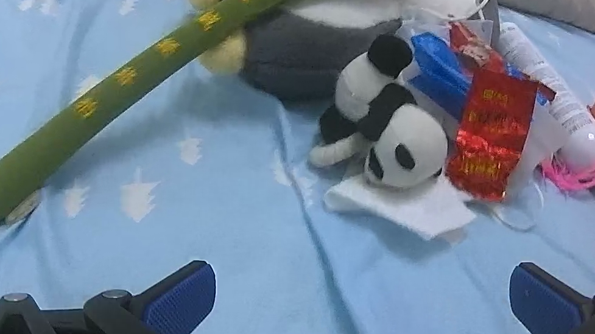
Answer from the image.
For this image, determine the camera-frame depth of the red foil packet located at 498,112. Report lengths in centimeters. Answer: 35.3 cm, roughly.
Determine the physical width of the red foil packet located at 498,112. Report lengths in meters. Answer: About 0.054 m, judging by the image.
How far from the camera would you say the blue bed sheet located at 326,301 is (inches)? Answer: Looks like 11.0 in.
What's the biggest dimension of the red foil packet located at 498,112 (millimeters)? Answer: Roughly 101 mm.
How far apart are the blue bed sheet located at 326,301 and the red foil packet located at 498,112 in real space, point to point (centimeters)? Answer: 19.7 cm
